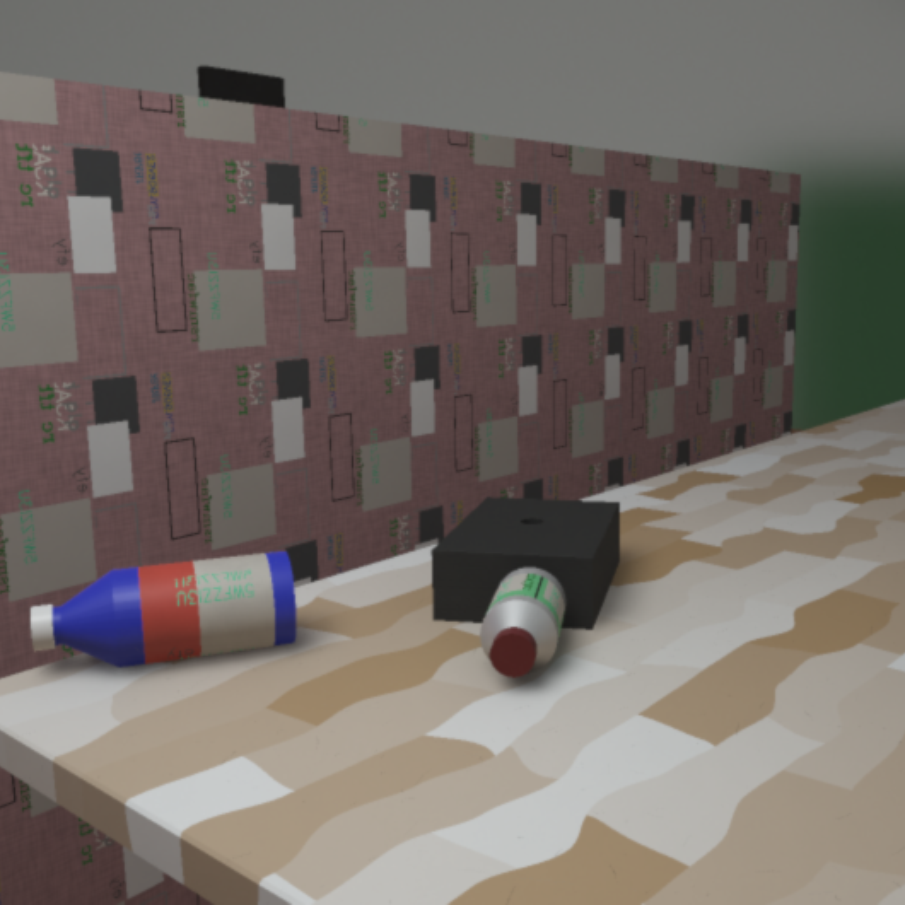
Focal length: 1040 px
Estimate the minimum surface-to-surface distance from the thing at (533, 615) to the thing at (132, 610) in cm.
13.5
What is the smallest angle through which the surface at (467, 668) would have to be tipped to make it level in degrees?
0
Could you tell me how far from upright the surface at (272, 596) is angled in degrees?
21
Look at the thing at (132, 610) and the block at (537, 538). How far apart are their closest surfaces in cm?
11.0
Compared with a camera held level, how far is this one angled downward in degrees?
11
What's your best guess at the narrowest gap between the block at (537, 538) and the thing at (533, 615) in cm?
1.6
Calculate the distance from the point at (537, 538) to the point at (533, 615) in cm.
14.7
